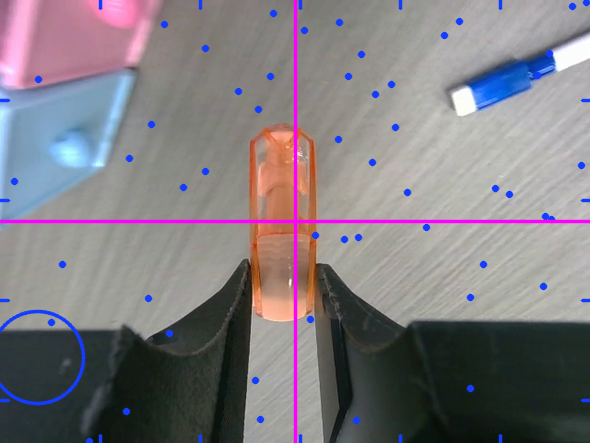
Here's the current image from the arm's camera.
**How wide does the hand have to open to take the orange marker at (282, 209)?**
1.0 inches

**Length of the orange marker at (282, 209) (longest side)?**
3.1 inches

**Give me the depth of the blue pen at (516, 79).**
6.0 inches

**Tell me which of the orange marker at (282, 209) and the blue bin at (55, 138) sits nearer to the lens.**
the orange marker

